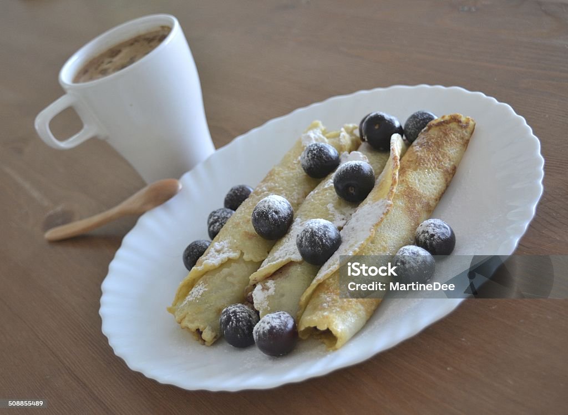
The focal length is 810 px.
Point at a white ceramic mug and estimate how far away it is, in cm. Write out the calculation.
Pixel: (139, 102)
Opposite edges: (61, 70), (214, 147)
Apparent size = √((214 - 61)² + (147 - 70)²) = 171 px
Physical size ≈ 10.4 cm
Depth = focal length × physical size / apparent size = 810 × 10.4 / 171 = 49.3 cm
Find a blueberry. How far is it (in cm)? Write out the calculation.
Pixel: (318, 241)
Opposite edges: (306, 261), (329, 222)
Apparent size = √((329 - 306)² + (261 - 222)²) = 45 px
Physical size ≈ 2.2 cm
Depth = focal length × physical size / apparent size = 810 × 2.2 / 45 = 39.6 cm
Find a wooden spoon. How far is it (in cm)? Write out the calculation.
Pixel: (120, 210)
Opposite edges: (46, 238), (180, 184)
Apparent size = √((180 - 46)² + (238 - 184)²) = 144 px
Physical size ≈ 8.9 cm
Depth = focal length × physical size / apparent size = 810 × 8.9 / 144 = 50.1 cm
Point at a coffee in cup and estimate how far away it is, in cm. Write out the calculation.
Pixel: (121, 55)
Opposite edges: (72, 80), (170, 29)
Apparent size = √((170 - 72)² + (80 - 29)²) = 110 px
Physical size ≈ 6.9 cm
Depth = focal length × physical size / apparent size = 810 × 6.9 / 110 = 50.8 cm
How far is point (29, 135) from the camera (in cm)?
64.4
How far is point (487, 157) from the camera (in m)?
0.413
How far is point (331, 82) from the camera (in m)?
0.555
